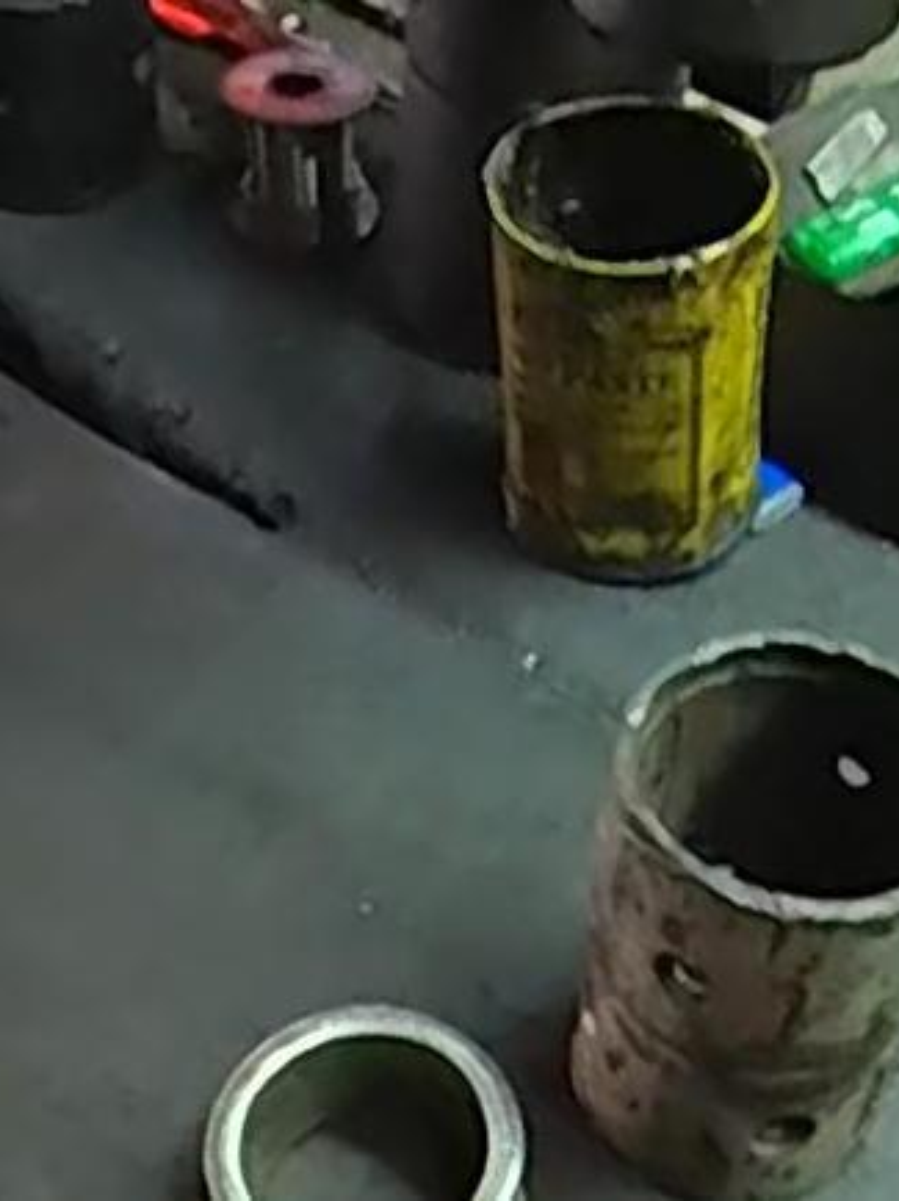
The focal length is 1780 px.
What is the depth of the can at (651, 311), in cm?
49.4
